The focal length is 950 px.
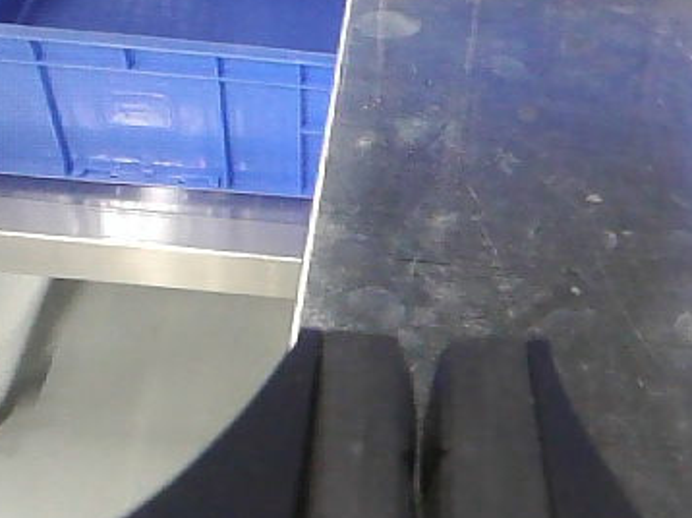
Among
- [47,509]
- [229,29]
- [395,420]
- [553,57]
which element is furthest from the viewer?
[47,509]

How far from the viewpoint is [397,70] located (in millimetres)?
359

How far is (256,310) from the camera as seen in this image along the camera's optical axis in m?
1.284

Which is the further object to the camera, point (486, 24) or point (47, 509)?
point (47, 509)

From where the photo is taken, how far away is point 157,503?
0.085m

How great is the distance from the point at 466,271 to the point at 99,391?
0.977m

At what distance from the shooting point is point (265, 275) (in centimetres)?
81.3

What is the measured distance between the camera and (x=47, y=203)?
835 millimetres

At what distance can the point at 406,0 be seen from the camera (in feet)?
1.259

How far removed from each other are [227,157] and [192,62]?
0.377 ft

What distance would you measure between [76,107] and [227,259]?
17.3 centimetres

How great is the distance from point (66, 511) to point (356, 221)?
90.2cm

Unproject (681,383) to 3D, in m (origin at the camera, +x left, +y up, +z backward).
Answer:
(-0.098, -0.036, -0.281)

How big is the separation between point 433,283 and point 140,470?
3.001 ft

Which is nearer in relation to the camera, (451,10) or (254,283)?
(451,10)

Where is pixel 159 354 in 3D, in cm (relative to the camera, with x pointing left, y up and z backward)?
(23.5, -11.9, -124.1)

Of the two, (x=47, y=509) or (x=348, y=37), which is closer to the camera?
(x=348, y=37)

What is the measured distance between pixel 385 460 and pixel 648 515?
0.183 metres

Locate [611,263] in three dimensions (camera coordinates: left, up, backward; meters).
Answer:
(-0.086, -0.002, -0.307)

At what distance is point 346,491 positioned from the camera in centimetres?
9.2

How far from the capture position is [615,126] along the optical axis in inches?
13.56

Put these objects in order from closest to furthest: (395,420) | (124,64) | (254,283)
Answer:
(395,420)
(124,64)
(254,283)

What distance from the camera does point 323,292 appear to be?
0.298 m
